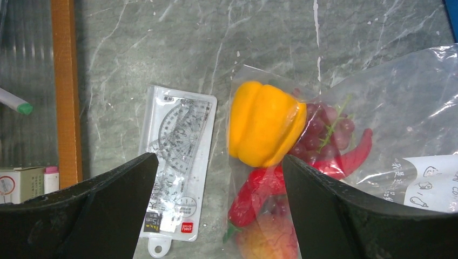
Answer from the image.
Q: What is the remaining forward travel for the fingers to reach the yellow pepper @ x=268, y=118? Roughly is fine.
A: 6 centimeters
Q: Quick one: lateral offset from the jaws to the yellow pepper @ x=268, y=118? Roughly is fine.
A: 4 centimeters right
